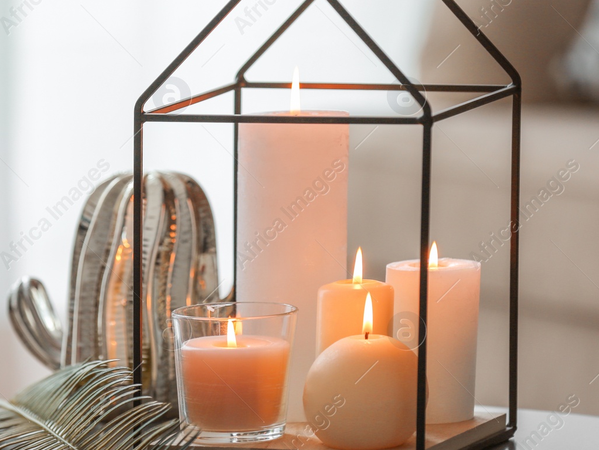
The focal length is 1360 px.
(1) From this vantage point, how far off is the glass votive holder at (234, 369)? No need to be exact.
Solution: Maybe 79 cm.
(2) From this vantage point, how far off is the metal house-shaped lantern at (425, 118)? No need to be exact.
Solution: Maybe 76 cm.
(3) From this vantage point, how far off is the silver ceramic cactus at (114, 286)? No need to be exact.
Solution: Maybe 93 cm.
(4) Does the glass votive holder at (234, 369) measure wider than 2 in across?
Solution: Yes
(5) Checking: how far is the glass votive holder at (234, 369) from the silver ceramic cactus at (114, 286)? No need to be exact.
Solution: 17 cm or so.
